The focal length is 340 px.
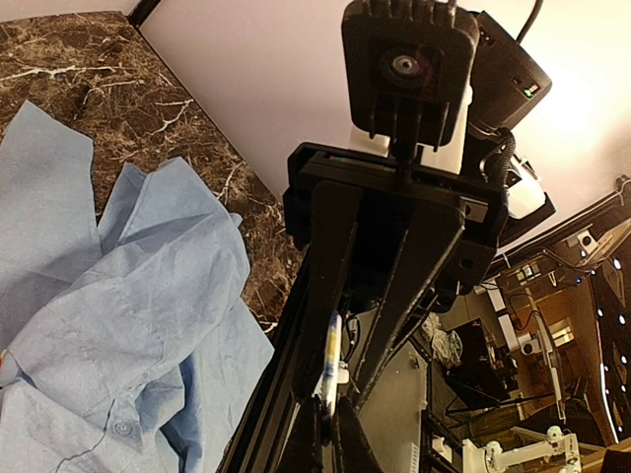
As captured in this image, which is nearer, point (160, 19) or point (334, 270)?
point (334, 270)

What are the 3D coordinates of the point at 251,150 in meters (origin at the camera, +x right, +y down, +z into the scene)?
(-0.132, -0.191, 0.743)

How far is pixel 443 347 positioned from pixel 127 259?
3674 mm

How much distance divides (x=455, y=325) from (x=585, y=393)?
1891mm

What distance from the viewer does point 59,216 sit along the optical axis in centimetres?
32.3

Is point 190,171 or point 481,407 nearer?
point 190,171

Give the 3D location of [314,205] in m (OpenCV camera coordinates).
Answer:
(0.001, -0.011, 0.131)

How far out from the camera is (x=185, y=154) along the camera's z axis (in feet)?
1.84

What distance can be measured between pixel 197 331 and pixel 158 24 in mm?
720

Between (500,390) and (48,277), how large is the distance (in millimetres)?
3948

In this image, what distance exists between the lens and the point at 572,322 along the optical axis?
3169mm

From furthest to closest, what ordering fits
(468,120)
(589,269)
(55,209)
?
(589,269), (55,209), (468,120)

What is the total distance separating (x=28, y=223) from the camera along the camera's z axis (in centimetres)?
28.5

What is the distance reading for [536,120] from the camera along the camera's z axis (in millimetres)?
573

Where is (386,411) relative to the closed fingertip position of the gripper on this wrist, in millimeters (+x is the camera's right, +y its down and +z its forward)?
(171, 345, 589)

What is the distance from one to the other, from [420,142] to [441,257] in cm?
4.1

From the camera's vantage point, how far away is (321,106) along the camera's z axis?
669 mm

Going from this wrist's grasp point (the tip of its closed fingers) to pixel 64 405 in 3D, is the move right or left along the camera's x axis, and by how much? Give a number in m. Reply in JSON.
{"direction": "left", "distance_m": 0.162}

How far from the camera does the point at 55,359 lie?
7.00 inches

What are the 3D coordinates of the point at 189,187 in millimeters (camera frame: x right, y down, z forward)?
(-148, -58, 396)

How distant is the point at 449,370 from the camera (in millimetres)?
3308

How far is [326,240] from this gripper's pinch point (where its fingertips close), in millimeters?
60

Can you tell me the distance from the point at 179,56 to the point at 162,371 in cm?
69.0

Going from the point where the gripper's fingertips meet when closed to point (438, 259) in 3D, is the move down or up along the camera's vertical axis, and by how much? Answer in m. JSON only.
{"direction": "up", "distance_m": 0.045}

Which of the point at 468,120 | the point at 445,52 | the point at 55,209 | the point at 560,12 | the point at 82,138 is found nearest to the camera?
the point at 445,52

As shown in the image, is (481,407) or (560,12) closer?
(560,12)

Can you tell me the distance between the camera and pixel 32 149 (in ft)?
1.02
